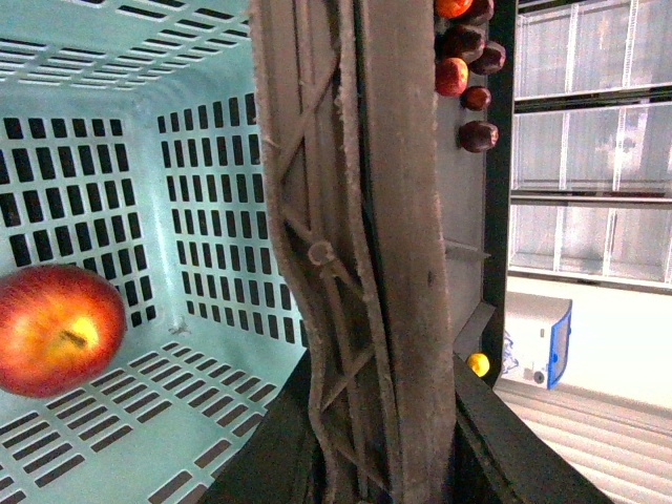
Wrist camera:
If you stretched a string from the stem seen at column 76, row 339 straight to the spot at column 351, row 30, how long would it be? Report lengths in mm. 265
Estimate how far from the lens the spot at column 303, row 405 is. Report lengths in mm. 73
At what distance from the camera does the stem seen at column 76, row 339 appear? Report lengths in mm. 256
Compute the depth of the spot at column 197, row 267 in camera coordinates. Report lengths in mm. 349
Looking at this photo, what's the depth of the spot at column 359, row 340? Report lengths in mm. 72
